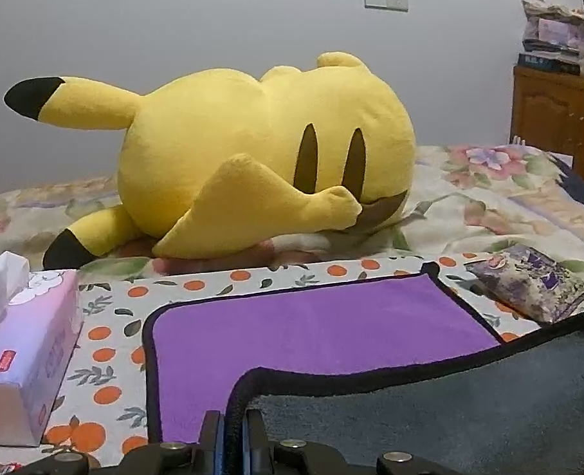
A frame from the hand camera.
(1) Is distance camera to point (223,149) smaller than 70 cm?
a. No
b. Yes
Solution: b.
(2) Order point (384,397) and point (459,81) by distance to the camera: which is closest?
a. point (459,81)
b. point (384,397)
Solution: b.
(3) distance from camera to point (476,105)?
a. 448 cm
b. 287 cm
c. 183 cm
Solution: c.
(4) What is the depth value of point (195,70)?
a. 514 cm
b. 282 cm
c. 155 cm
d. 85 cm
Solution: c.
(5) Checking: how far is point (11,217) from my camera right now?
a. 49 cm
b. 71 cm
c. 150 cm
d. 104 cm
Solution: b.
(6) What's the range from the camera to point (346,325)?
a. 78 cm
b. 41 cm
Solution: b.
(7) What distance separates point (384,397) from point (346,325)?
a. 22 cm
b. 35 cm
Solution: a.
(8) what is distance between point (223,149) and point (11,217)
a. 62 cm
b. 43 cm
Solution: b.
